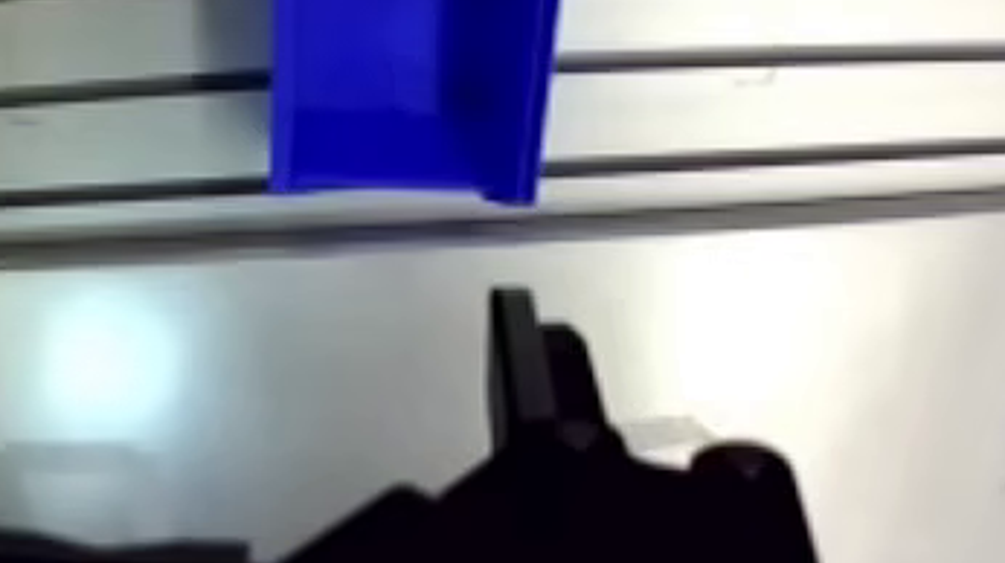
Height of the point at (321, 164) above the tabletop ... 0.033 metres
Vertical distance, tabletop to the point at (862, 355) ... 0.000 metres
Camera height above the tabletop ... 0.452 metres
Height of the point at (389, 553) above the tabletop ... 0.376 metres
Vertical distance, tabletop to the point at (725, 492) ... 0.364 metres
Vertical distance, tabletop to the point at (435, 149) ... 0.019 metres
